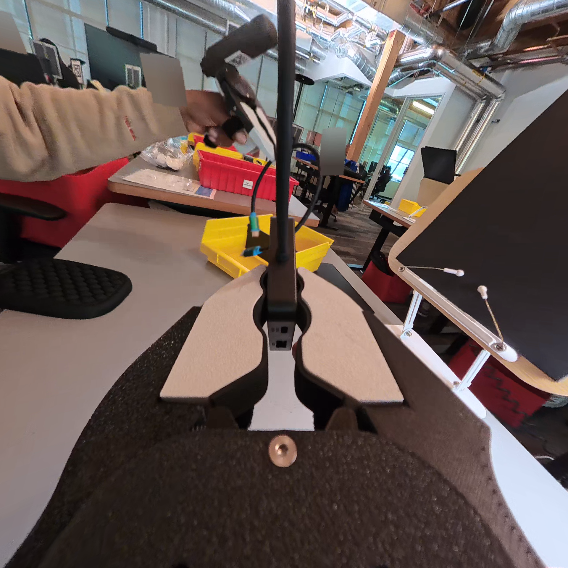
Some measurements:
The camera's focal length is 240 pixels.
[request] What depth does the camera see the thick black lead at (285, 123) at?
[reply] Around 0.084 meters.
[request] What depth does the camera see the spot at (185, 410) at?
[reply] Around 0.060 meters.
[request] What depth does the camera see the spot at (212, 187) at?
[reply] Around 0.973 meters.
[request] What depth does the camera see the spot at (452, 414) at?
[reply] Around 0.061 meters.
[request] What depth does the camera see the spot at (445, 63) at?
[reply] Around 3.361 meters.
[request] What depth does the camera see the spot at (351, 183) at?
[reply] Around 3.736 meters.
